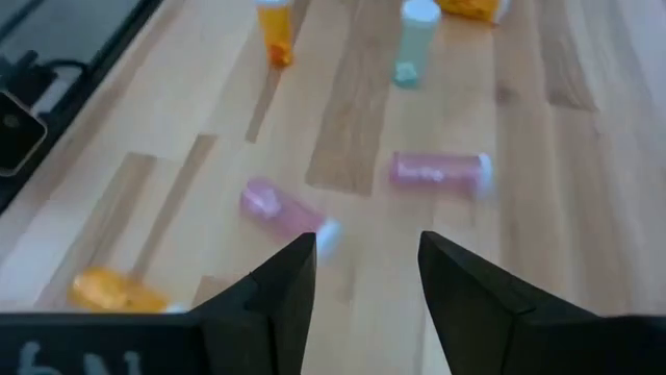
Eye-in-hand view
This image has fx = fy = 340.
Q1. How far does the pink bottle at 269,204 lie from the point of view of this shot (centimetres)?
A1. Around 22.6 centimeters.

Q2. After a 10 centimeters push forward along its pointing axis, is the end effector still shy of the orange bottle at 276,40? Yes or no?
A2. Yes

Q3. For a straight-on approach to the orange bottle at 276,40, what lateral and vertical repositioning does the gripper need first (centimetres)?
A3. Roughly 6.0 centimeters to the left and 7.3 centimeters up.

Q4. Which way should I jog the tool to line it up with the pink bottle at 269,204, left or right?
A4. For the pink bottle at 269,204, it's left.

